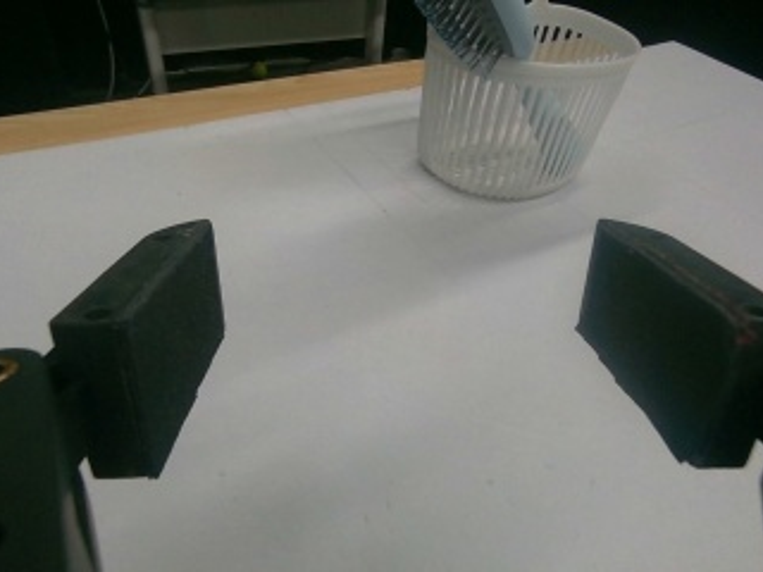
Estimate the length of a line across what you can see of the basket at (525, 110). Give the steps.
Real size ≈ 12.1 cm
Opposite edges: (428, 52), (594, 135)
Apparent size = √((594 − 428)² + (135 − 52)²) = 186 px
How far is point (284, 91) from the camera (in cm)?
48.3
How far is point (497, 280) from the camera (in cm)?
29.3
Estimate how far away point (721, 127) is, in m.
0.485
